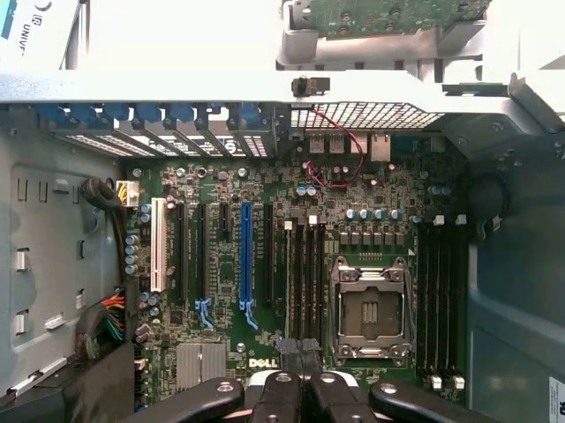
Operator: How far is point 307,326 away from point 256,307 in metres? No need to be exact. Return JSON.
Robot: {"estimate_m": 0.05}
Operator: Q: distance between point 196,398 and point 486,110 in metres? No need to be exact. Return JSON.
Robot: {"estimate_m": 0.20}
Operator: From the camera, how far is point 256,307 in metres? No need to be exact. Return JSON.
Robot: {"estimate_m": 0.33}
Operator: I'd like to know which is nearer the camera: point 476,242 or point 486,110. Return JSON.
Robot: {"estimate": "point 486,110"}
